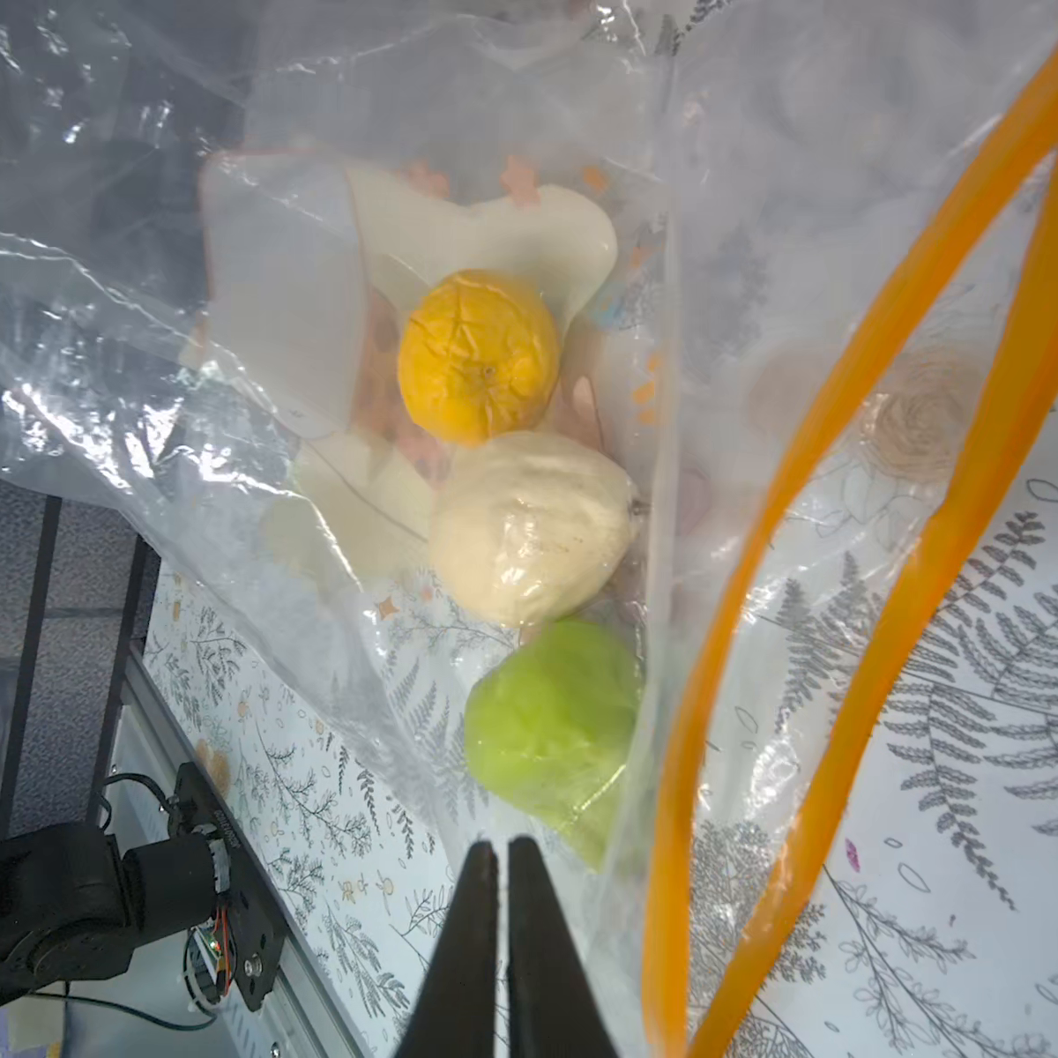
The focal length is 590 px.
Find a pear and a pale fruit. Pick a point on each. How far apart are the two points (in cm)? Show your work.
Pear: pixel (555, 725), depth ~ 19.9 cm
Pale fruit: pixel (525, 527), depth ~ 20.9 cm
Offset across the image ~ 6.3 cm
Depth offset = 20.9 - 19.9 = 1.0 cm
Straight-line distance = sqrt(offset across the image**2 + depth offset**2) = sqrt(6.3**2 + 1.0**2) = 6.4 cm
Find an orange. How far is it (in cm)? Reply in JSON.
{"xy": [479, 359], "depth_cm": 22.4}
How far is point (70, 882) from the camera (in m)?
0.390
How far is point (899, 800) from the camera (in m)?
0.178
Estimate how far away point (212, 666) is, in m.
0.520
